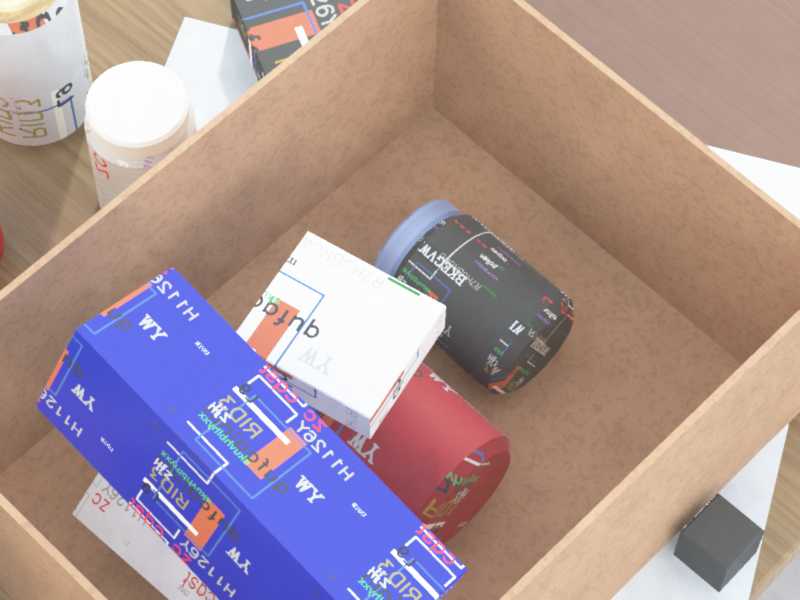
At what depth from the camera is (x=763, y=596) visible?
6.923ft

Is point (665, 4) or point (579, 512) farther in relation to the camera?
point (665, 4)

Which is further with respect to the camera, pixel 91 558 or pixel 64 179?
pixel 64 179

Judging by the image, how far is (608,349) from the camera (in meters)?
1.364

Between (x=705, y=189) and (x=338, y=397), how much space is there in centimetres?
23.4

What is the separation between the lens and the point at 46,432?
4.364ft

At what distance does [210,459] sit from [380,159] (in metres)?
0.378

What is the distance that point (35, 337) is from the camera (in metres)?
1.241

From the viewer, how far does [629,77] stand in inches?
77.20

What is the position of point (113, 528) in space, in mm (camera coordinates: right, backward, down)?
(-153, -1239, 122)

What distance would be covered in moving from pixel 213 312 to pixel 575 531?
20.7 centimetres

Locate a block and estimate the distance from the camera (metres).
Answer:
(718, 542), 1.273 metres

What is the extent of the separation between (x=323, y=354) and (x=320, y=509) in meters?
0.127

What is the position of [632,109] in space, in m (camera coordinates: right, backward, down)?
(0.126, -1.259, -0.103)

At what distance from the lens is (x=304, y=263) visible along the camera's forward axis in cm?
123.0

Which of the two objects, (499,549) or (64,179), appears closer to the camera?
(499,549)

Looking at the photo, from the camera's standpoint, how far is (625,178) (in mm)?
1317

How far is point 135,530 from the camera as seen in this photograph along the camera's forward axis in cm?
123.2
